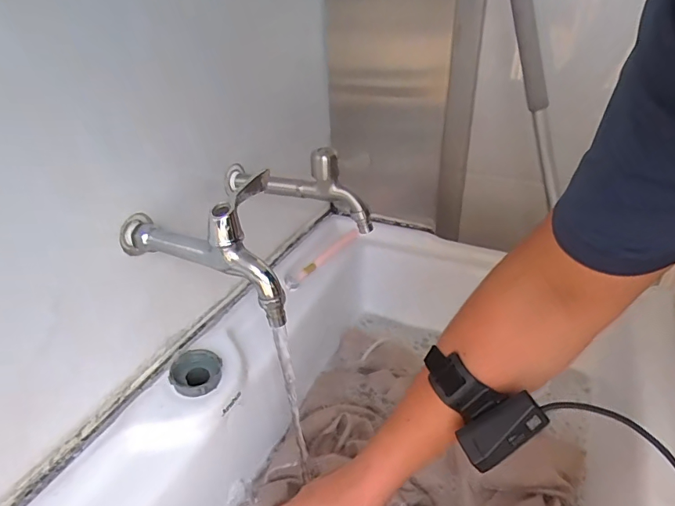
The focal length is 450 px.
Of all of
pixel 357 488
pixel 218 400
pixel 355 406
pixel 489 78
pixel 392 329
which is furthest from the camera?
pixel 489 78

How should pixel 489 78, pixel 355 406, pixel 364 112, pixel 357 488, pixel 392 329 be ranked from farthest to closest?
pixel 364 112 → pixel 489 78 → pixel 392 329 → pixel 355 406 → pixel 357 488

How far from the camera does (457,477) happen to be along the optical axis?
0.533 metres

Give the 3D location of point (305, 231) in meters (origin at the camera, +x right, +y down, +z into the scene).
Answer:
(-0.055, -0.036, 0.751)

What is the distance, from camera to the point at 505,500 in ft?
1.719

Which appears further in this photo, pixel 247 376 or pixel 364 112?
pixel 364 112

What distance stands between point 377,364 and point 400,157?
1.923 ft

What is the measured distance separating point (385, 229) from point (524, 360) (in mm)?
407

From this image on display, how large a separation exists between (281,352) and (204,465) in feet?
0.517

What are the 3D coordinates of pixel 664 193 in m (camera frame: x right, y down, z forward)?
(0.196, -0.035, 0.277)

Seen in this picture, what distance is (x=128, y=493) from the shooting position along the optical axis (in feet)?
1.292

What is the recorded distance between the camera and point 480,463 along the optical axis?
0.361 m

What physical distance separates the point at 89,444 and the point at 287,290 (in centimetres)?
30.5

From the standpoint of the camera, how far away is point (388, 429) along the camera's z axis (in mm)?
415

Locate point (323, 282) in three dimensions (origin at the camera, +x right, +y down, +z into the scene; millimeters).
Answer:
(-21, 44, 677)

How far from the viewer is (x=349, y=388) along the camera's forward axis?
0.661 metres

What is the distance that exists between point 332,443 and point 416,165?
2.443 ft

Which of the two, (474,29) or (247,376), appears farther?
(474,29)

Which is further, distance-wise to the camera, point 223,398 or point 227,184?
point 227,184

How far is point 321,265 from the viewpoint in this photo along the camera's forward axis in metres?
0.700

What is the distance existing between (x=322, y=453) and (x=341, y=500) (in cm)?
16.4

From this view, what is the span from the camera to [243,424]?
49.6 centimetres

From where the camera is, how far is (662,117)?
25.7 centimetres
